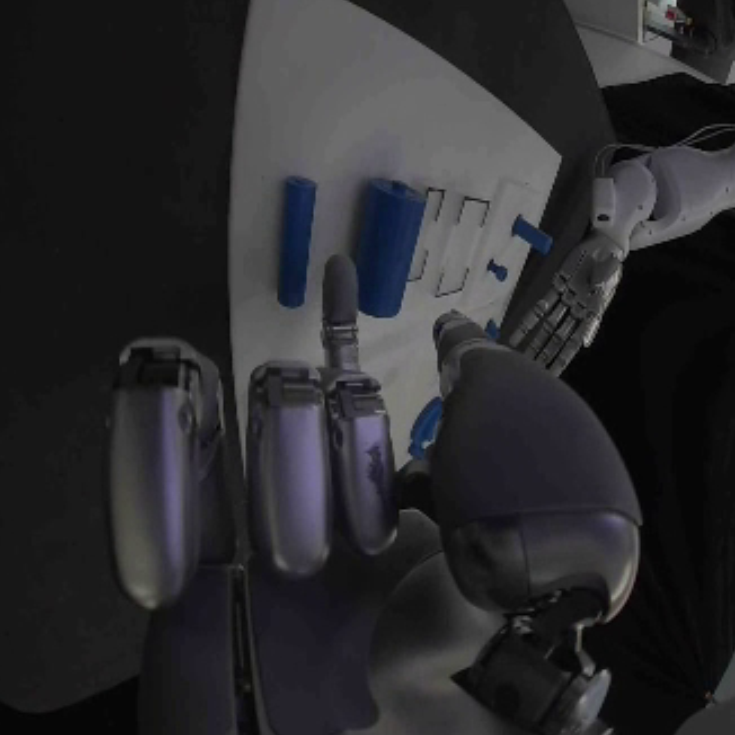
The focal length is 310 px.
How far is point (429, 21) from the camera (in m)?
0.129
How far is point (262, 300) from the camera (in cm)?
13.7
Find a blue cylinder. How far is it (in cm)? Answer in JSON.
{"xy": [393, 208], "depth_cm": 14.3}
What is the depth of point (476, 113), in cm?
18.8
